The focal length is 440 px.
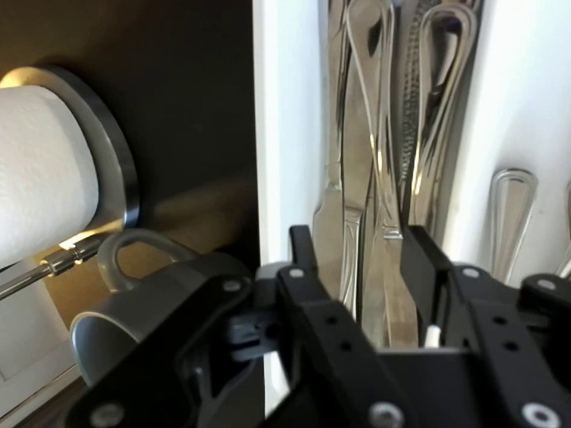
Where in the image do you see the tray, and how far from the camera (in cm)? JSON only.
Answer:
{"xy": [284, 119], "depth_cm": 21.9}

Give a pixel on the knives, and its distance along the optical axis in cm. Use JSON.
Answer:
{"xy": [400, 303], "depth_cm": 24.5}

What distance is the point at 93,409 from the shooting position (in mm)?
78

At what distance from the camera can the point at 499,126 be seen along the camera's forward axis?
19.3 cm

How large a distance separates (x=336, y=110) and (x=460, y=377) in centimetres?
16.4

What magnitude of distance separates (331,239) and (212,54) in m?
0.135

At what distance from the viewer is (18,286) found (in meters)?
0.326

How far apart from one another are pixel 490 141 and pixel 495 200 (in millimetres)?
31

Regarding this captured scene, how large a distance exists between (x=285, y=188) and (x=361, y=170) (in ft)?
0.136

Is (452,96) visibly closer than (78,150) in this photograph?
Yes

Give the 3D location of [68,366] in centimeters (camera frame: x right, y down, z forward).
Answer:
(-60.0, 42.1, 119.8)

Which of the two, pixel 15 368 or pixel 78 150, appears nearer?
pixel 78 150

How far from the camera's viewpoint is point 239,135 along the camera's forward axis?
0.926ft

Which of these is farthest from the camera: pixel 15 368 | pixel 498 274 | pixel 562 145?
pixel 15 368

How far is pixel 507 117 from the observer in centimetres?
19.3

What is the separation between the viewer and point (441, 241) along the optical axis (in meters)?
0.217

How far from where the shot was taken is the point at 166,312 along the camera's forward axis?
24.9cm

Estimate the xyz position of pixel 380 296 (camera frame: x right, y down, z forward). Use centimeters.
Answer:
(5.5, 4.8, 25.2)

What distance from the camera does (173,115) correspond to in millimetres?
305
